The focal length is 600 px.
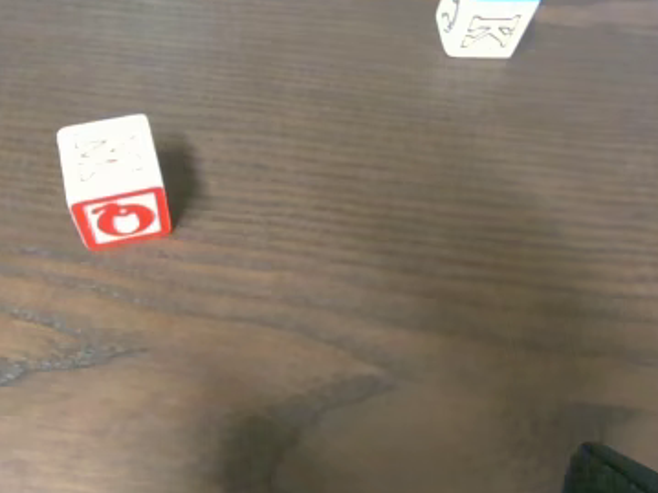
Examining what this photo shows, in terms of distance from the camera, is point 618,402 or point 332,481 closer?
point 332,481

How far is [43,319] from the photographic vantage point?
183mm

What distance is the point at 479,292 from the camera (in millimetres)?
211

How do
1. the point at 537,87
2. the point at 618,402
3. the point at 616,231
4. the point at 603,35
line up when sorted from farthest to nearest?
the point at 603,35
the point at 537,87
the point at 616,231
the point at 618,402

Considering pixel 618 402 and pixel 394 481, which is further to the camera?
pixel 618 402

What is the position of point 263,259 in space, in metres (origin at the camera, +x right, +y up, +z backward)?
(-0.023, -0.005, -0.206)

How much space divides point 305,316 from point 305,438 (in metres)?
0.040

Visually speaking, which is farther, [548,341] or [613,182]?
[613,182]

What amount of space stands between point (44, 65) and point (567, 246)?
8.51 inches

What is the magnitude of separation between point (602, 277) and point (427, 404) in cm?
8.2

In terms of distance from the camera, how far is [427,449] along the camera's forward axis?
0.181m

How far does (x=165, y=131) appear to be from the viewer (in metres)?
0.228

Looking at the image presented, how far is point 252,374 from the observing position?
0.605ft

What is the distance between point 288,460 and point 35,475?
0.073 meters

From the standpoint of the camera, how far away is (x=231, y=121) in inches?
9.21

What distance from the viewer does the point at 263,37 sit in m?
0.260

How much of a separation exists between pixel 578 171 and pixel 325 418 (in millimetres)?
142

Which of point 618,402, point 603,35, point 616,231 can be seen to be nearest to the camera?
point 618,402

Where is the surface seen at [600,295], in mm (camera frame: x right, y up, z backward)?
(94, -17, -217)

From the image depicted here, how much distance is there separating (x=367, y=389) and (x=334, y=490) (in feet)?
0.107

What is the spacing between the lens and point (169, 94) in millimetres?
237

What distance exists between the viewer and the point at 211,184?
21.8 cm

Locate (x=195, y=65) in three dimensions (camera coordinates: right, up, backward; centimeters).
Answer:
(-5.6, 7.6, -24.7)
